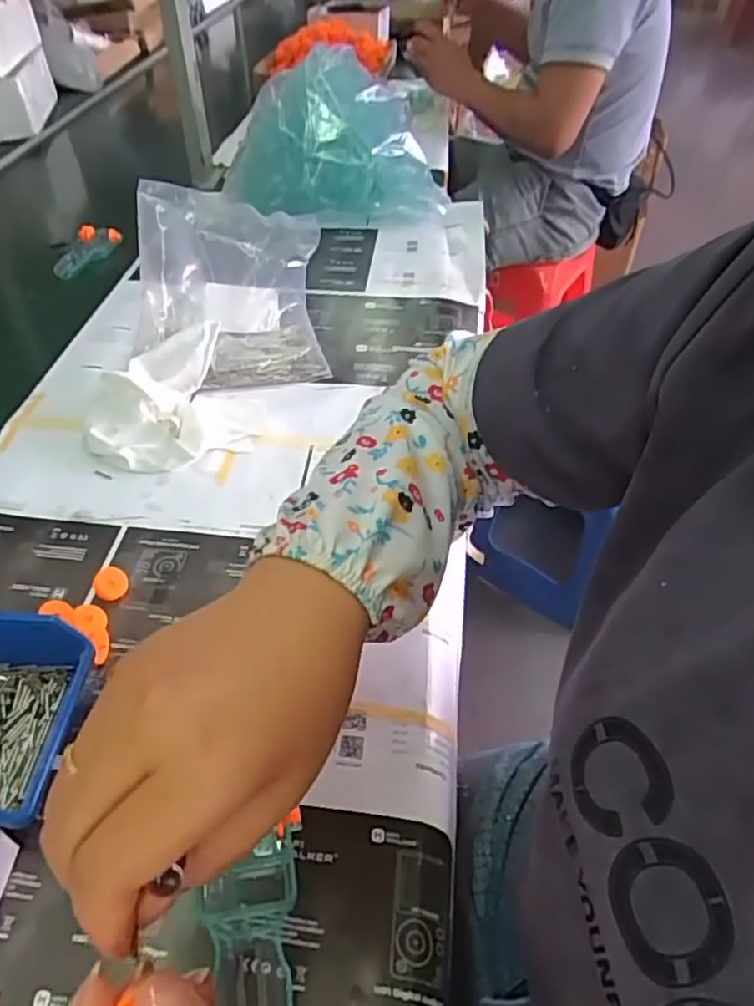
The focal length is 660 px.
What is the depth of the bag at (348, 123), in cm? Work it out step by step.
Opposite edges: (223, 191), (443, 191)
Actual span ≈ 29.0 cm
Span in the image = 443 − 223 = 220 px
Distance = focal length × actual span ÷ span in the image = 660 × 29.0 ÷ 220 = 87.0 cm
